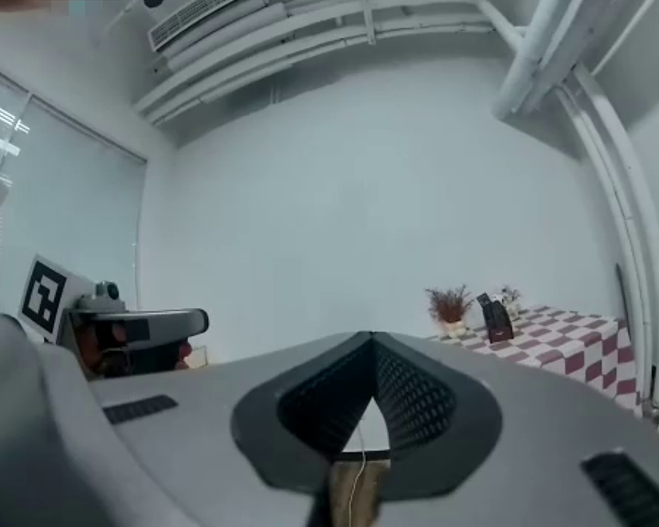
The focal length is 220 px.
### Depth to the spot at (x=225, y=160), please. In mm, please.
1627 mm.

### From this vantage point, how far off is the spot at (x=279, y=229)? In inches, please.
56.4 in.

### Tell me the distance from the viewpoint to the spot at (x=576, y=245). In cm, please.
85.3 cm.

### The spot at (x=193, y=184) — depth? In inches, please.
67.9 in.

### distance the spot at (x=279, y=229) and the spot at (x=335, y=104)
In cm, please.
98.2 cm.

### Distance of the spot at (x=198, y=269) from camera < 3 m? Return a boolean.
True

